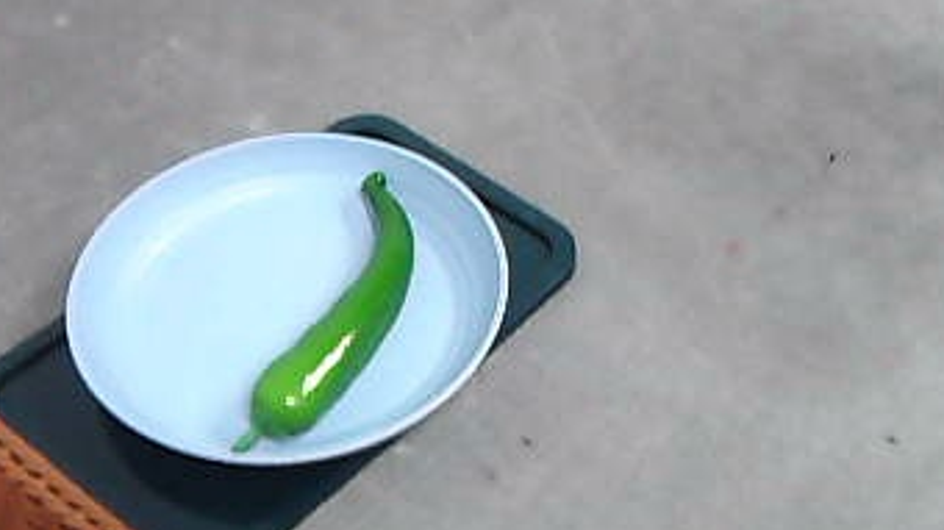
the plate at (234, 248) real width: 19.9 cm.
